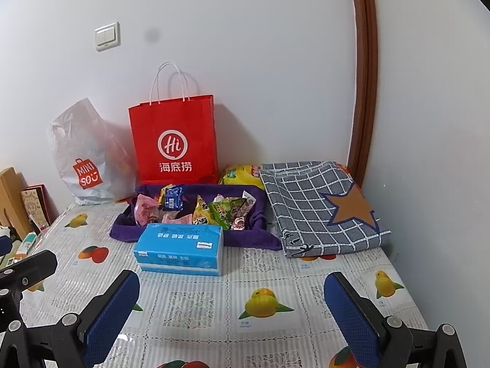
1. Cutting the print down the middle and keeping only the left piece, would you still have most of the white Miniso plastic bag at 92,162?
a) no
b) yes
b
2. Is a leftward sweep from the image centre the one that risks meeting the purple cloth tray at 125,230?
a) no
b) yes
b
